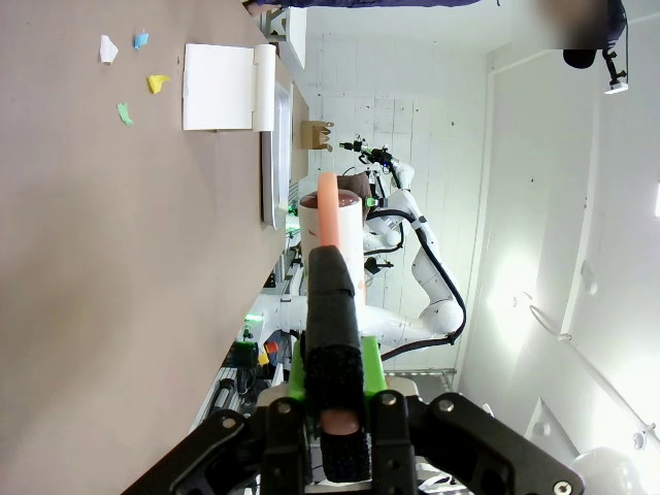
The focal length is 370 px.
- the point at (451,373) distance to camera: 4.52 meters.
- deeper object, the point at (32,414) vs the point at (519,430): The point at (519,430).
- the point at (289,126) depth estimate: 1.05 meters.
- the point at (485,55) to the point at (289,126) dist: 3.86 meters.
- nearer the camera, the point at (375,420) or the point at (512,154): The point at (375,420).
- distance camera to the point at (485,55): 3.69 meters.
- straight-line distance the point at (375,420) to the point at (519,430): 3.36 meters.
- the point at (451,373) to the point at (32,414) straight line: 4.85 meters.
